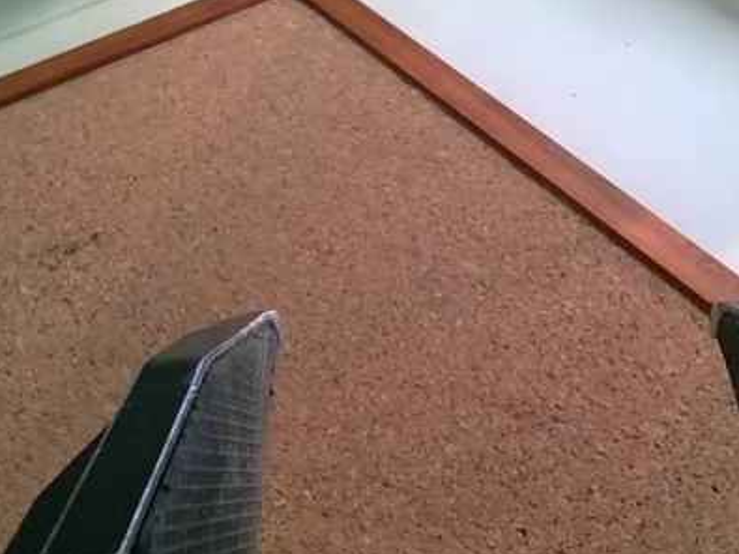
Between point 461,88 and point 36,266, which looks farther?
point 461,88

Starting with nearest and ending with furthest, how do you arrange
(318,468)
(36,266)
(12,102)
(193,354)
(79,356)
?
(193,354) < (318,468) < (79,356) < (36,266) < (12,102)

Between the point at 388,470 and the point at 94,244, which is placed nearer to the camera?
the point at 388,470

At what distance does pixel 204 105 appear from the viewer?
0.321 meters

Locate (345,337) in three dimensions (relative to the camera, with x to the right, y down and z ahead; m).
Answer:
(-0.007, 0.020, 0.241)

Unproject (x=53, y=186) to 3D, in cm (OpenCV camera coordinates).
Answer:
(-12.1, -3.5, 29.5)

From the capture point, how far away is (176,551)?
0.066 meters

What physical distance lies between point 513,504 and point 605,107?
0.179 meters

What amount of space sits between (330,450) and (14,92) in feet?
0.731

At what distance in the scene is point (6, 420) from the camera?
229 mm

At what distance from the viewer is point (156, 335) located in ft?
0.809

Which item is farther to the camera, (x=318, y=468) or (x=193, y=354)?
(x=318, y=468)

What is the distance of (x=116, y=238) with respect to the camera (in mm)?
276

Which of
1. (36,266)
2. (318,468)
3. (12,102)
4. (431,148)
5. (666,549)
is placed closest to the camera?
(666,549)

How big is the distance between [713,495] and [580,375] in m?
0.051

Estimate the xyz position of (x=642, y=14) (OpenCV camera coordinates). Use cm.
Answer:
(13.2, -12.7, 34.6)

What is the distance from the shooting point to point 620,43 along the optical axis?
0.332 m

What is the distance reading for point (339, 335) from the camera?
242 millimetres

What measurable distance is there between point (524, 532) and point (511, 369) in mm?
52

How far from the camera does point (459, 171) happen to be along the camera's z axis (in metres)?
0.287

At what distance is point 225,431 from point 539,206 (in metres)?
0.212

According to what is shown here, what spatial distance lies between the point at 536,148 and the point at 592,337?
90mm

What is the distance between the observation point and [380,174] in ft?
0.944
